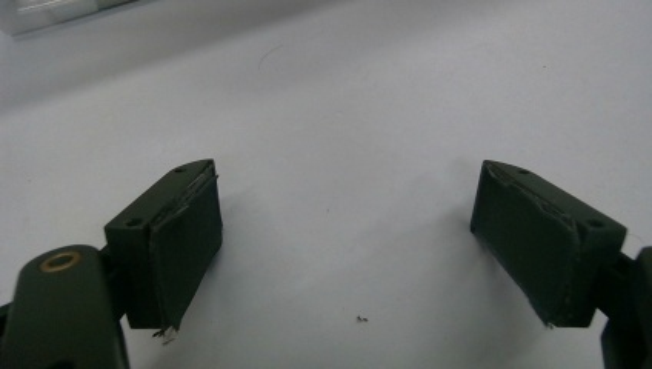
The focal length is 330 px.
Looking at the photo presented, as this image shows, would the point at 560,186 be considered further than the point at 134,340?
Yes

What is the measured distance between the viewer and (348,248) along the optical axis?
0.339ft

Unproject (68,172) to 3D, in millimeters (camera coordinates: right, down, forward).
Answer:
(-88, -4, 113)

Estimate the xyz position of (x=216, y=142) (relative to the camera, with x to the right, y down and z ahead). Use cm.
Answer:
(-3.9, -1.5, 11.9)

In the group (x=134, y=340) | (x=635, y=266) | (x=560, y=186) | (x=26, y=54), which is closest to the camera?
(x=635, y=266)

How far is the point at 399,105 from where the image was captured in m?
0.13

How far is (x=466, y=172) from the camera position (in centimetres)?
11.5

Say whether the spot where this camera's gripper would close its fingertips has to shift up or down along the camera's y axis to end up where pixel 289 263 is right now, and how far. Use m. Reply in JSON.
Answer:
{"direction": "down", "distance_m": 0.022}

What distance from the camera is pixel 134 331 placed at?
91mm

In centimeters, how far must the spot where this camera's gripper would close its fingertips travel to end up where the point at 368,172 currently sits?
0.8

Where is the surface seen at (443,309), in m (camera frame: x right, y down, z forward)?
(0.034, 0.036, 0.096)

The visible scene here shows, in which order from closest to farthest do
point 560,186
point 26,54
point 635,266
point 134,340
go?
1. point 635,266
2. point 134,340
3. point 560,186
4. point 26,54

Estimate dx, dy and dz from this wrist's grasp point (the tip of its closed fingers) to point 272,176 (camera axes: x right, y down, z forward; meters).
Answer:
(-0.028, -0.005, 0.002)

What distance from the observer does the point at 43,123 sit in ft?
0.40

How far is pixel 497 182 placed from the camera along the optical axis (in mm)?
80

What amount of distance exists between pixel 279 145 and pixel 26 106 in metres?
0.10

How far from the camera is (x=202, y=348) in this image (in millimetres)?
91

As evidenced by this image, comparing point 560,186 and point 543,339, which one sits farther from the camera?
point 560,186

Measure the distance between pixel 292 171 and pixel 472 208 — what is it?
0.06 metres

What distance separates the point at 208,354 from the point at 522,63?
156mm

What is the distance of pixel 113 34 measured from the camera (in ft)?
0.46

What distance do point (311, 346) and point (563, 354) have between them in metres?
0.07

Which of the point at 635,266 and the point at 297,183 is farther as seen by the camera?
the point at 297,183

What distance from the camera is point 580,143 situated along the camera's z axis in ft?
0.40

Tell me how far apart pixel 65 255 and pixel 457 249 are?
3.91 inches

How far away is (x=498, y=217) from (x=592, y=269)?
2.3 cm

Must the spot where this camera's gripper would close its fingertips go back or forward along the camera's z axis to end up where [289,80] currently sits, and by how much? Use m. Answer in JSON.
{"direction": "forward", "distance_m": 0.020}
